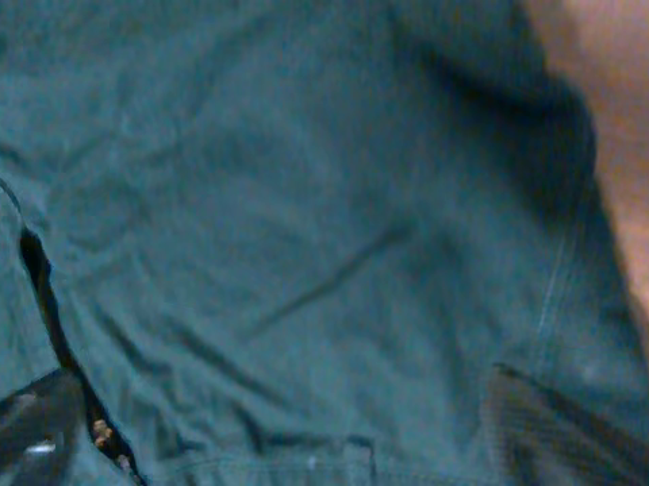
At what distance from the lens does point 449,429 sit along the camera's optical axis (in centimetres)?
17.8

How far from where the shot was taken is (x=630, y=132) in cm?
15.6

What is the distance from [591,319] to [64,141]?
9.63 inches

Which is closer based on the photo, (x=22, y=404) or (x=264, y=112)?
(x=22, y=404)

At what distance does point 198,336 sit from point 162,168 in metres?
0.08

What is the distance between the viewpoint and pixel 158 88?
0.20 meters

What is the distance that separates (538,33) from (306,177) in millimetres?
97

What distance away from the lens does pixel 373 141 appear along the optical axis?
17.5 centimetres

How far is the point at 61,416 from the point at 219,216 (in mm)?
121

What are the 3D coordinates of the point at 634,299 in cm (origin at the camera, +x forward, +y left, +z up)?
(16.0, -10.5, -1.9)

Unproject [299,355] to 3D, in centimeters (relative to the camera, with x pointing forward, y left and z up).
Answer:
(19.1, 1.1, -4.9)

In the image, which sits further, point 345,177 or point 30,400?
point 345,177

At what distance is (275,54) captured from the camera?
0.595 feet

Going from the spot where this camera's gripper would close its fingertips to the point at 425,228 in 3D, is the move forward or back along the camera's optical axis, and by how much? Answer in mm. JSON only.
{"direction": "forward", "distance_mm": 79}

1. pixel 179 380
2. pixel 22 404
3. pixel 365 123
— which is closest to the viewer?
pixel 22 404

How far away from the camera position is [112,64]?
0.20m

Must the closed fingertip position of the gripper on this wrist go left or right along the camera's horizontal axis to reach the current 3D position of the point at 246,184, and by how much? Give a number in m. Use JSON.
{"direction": "left", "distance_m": 0.024}

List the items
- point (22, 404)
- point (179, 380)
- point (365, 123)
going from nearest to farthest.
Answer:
point (22, 404), point (365, 123), point (179, 380)

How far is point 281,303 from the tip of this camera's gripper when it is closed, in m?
0.10

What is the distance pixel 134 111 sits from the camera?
0.656 ft

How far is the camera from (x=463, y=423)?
177 millimetres

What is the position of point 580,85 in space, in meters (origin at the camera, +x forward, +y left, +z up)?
(0.158, -0.086, 0.054)

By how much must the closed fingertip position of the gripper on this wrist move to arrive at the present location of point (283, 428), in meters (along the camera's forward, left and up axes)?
(0.100, 0.008, -0.049)

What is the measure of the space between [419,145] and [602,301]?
8.4 centimetres

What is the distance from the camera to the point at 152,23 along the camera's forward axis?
0.19m

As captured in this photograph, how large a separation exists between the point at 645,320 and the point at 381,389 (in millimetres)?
95

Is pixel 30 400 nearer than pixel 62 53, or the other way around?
pixel 30 400
